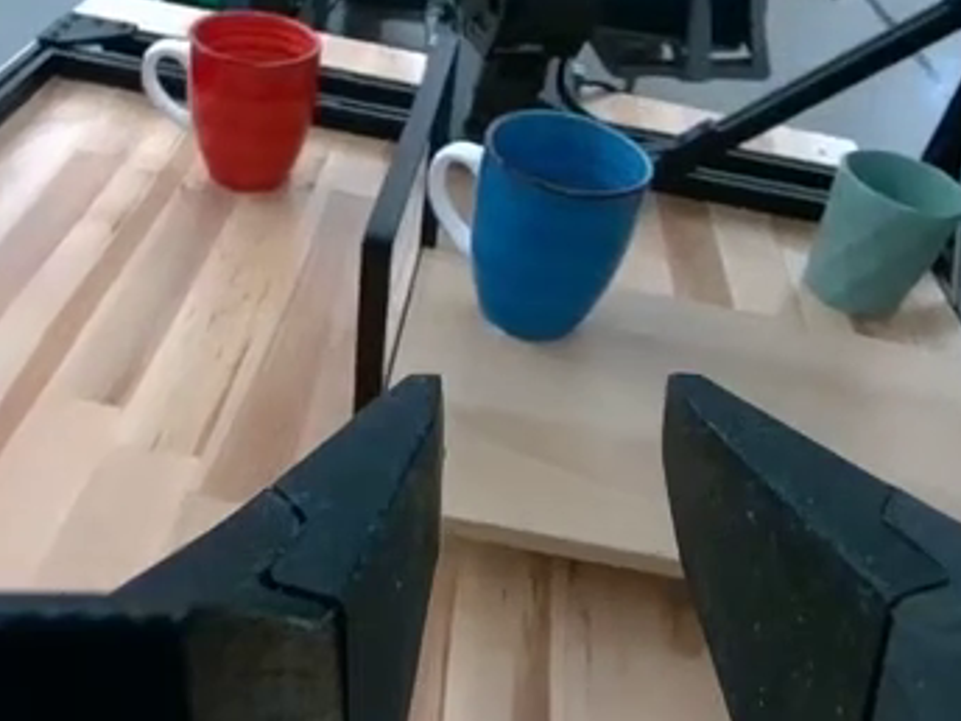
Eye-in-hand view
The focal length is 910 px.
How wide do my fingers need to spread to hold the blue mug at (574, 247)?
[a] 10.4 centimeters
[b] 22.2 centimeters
a
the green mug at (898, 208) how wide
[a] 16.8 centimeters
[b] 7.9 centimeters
b
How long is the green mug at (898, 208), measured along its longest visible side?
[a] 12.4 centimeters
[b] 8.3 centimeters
a
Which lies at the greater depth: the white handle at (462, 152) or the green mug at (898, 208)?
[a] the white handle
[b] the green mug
b
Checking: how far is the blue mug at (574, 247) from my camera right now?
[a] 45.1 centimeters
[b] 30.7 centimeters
a
